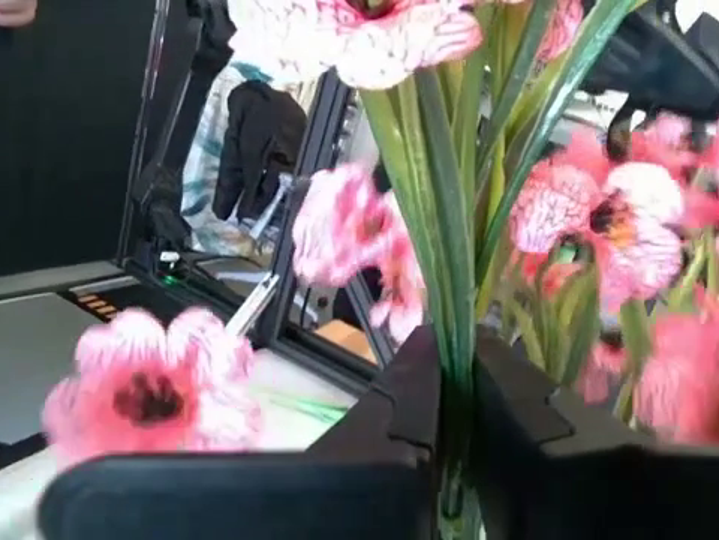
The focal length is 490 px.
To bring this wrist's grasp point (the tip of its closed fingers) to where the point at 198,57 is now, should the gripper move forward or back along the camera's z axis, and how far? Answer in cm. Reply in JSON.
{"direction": "forward", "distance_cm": 62.4}

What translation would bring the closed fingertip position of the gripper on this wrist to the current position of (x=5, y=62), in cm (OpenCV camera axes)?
(-137.0, -81.2, 182.5)

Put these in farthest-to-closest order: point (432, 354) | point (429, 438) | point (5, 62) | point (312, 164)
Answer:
point (5, 62) → point (312, 164) → point (432, 354) → point (429, 438)

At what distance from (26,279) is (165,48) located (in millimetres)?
1310

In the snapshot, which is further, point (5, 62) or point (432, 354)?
point (5, 62)

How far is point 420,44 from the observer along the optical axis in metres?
0.077

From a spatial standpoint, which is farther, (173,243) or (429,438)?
(173,243)

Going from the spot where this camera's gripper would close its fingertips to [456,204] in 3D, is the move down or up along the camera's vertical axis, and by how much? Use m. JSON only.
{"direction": "up", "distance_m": 0.030}

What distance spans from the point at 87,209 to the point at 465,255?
279.8 cm

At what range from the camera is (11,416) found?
1.587 meters

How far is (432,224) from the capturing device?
9.0cm

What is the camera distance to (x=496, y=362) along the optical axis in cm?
8.2

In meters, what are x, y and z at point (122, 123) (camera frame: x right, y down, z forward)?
(-1.175, -0.726, 2.479)

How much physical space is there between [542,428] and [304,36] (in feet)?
0.227

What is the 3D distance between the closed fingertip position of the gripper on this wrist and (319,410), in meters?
0.501

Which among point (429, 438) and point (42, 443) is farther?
point (42, 443)

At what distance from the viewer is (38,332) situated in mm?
2054

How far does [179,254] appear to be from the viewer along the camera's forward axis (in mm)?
797

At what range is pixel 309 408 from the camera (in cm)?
58.1

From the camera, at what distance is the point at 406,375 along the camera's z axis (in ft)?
0.254

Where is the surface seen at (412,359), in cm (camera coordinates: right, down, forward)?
(0.9, 1.6, 8.5)

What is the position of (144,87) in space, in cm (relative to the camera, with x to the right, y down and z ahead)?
(-107.9, -91.8, 250.8)

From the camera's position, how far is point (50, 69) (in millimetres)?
2085

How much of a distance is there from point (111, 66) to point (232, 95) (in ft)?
1.804

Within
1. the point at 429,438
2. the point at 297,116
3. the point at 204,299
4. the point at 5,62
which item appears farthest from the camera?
the point at 297,116

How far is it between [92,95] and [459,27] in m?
2.647

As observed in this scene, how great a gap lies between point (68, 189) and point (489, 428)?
8.926 feet
